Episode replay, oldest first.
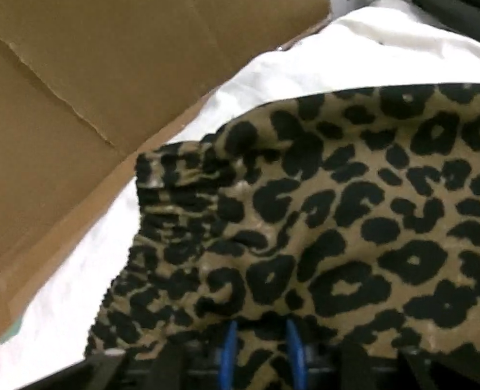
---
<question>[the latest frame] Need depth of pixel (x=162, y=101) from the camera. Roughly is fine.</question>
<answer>About 285 mm.</answer>
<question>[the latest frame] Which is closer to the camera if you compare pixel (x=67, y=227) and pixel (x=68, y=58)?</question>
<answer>Pixel (x=68, y=58).</answer>
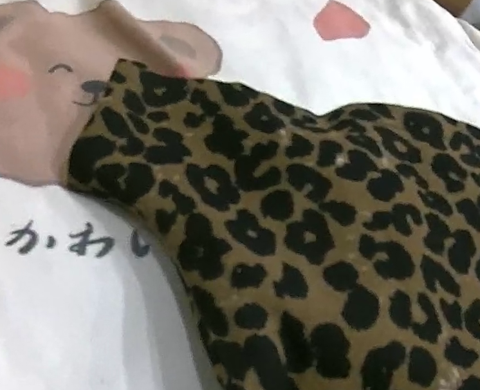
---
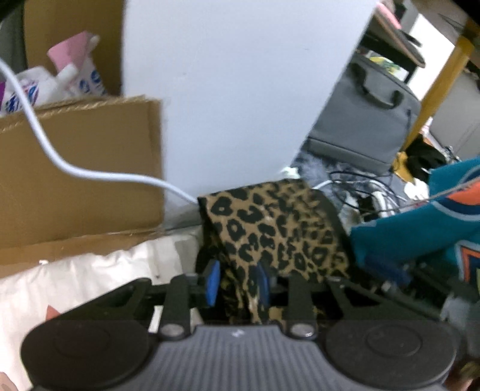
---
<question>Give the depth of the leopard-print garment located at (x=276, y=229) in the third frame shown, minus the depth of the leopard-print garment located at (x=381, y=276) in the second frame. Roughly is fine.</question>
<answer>79 mm.</answer>
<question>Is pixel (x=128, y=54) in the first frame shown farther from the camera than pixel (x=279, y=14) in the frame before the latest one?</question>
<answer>No.</answer>
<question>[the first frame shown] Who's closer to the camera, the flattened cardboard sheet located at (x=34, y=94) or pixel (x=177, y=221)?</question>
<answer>Pixel (x=177, y=221).</answer>
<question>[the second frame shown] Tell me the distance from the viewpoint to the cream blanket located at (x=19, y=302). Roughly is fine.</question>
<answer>About 169 mm.</answer>
